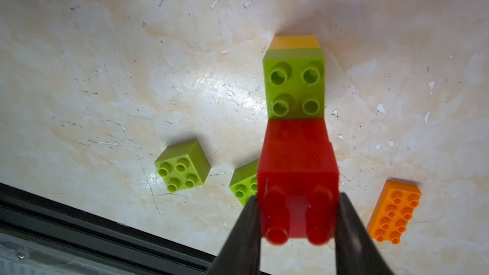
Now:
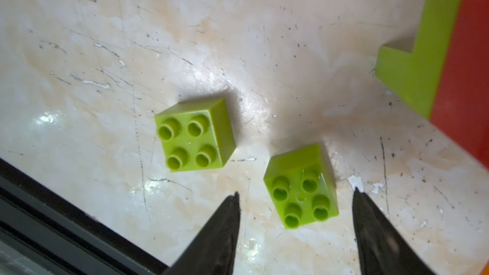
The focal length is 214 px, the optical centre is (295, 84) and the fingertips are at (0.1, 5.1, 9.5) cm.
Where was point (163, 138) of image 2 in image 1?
[162, 175]
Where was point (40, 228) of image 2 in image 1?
[86, 237]
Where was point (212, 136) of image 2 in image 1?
[192, 168]
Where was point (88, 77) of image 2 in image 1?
[101, 139]
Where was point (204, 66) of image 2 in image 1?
[180, 123]
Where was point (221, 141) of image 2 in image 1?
[199, 170]
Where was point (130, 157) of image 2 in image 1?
[141, 184]
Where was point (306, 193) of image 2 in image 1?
[253, 191]
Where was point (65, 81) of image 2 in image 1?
[84, 144]
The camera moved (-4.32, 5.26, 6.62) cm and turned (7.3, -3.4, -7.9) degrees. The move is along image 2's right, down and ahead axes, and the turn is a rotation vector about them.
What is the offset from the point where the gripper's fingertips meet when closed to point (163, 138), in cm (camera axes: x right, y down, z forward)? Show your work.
In image 1: (162, 175)
Lens distortion: small, but non-square pixels can throw off triangulation
Depth by eye ≈ 10.9 cm
Right of the camera ≈ -6.7 cm
Down from the camera ≈ 2.5 cm
Offset = (right, down, depth) - fingertips = (-6.7, 2.5, 10.9) - (0.1, 5.1, 9.5) = (-6.8, -2.6, 1.4) cm
Is that point where the fingertips would close? no
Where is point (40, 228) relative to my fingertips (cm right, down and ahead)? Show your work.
In image 1: (86, 237)
Lens distortion: small, but non-square pixels can throw off triangulation
Depth by eye ≈ 16.3 cm
Right of the camera ≈ -19.4 cm
Down from the camera ≈ 10.3 cm
Offset = (right, down, depth) - fingertips = (-19.4, 10.3, 16.3) - (0.1, 5.1, 9.5) = (-19.5, 5.2, 6.8) cm
Is that point where the fingertips would close? no
